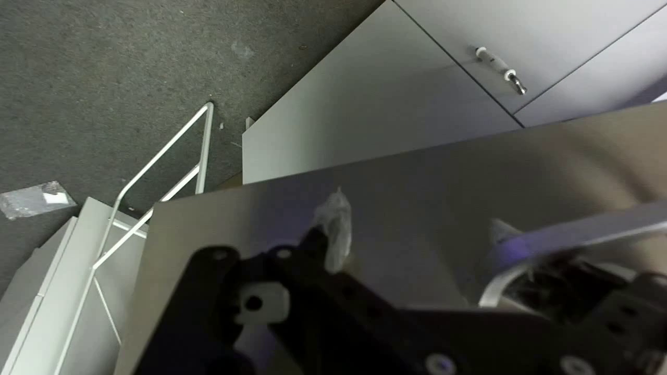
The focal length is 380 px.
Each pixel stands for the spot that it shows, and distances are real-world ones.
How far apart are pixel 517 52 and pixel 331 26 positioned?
57.3cm

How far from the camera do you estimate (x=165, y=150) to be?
3.866 ft

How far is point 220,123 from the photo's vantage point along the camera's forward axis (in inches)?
45.75

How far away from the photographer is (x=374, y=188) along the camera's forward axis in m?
0.19

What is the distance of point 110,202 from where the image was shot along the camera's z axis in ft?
4.18

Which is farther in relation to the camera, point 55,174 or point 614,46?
point 55,174

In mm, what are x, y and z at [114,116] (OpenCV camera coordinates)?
(-627, -202, 1082)

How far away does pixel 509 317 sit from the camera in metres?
0.09

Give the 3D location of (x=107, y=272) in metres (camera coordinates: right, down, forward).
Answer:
(-0.649, 0.240, 1.087)

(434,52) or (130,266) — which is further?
(130,266)

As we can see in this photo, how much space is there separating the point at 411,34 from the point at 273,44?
1.335 ft

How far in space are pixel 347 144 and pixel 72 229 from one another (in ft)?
2.91

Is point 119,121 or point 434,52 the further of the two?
point 119,121

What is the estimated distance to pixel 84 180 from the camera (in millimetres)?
1199

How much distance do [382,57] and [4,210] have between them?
4.116ft

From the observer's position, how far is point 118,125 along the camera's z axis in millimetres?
1101

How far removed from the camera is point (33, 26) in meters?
0.90
